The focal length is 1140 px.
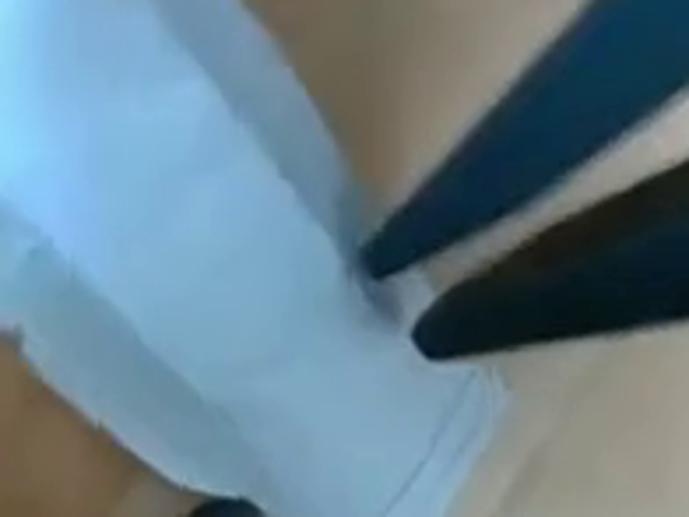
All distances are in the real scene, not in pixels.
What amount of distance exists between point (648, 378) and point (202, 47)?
7.9 centimetres

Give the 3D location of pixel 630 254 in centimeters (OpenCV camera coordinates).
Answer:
(2.3, 0.0, 9.7)

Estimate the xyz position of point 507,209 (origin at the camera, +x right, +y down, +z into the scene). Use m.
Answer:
(0.014, -0.004, 0.100)

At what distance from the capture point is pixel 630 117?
9.4 cm

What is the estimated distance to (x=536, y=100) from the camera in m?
0.10

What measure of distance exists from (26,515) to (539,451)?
0.07m

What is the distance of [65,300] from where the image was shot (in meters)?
0.09

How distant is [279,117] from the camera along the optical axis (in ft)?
0.33

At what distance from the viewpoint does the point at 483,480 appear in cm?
12.6

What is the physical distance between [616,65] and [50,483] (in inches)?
2.19

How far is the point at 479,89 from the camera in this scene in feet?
0.38

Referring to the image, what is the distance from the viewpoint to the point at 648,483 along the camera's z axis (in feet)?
0.49

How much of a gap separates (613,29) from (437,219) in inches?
0.85

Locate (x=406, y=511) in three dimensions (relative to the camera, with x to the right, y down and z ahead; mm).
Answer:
(6, 27, 118)

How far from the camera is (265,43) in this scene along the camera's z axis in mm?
97

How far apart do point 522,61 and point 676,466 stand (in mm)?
64

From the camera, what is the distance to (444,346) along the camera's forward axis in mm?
107
